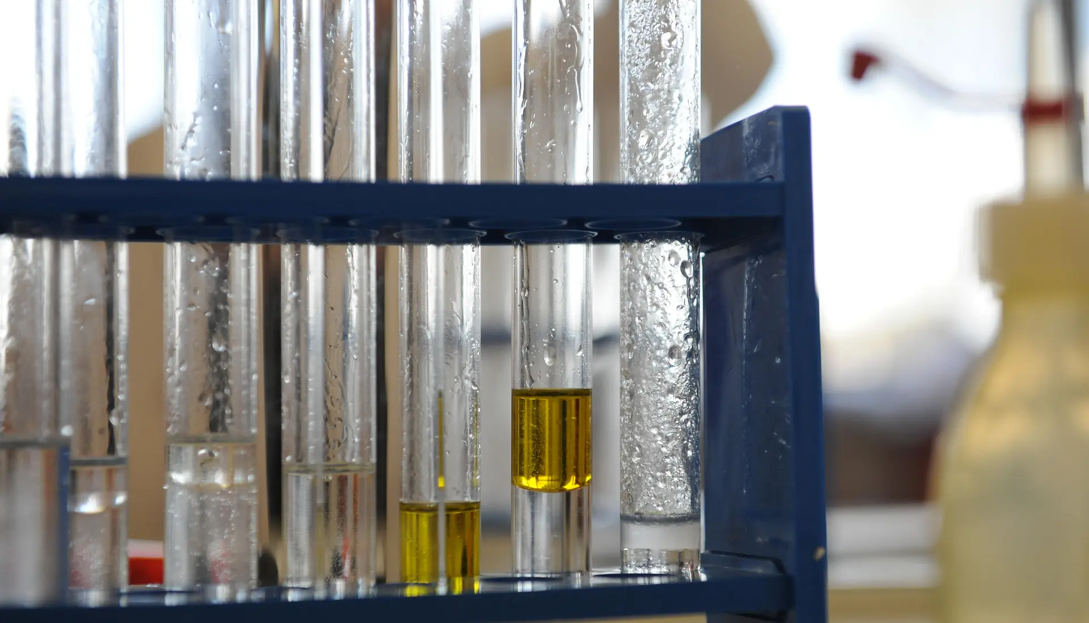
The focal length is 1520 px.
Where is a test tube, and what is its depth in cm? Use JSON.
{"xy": [552, 401], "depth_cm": 29.6}
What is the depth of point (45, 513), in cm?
27.4
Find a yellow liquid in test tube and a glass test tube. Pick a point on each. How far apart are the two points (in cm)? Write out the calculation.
Yellow liquid in test tube: at (551, 439), depth ~ 29.5 cm
Glass test tube: at (442, 406), depth ~ 29.5 cm
Difference in the image plane ~ 2.2 cm
Depth difference = 29.5 - 29.5 = 0.0 cm
Straight-line distance = sqrt(difference in the image plane**2 + depth difference**2) = sqrt(2.2**2 + 0.0**2) = 2.2 cm
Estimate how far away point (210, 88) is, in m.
0.293
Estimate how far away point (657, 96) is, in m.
0.304
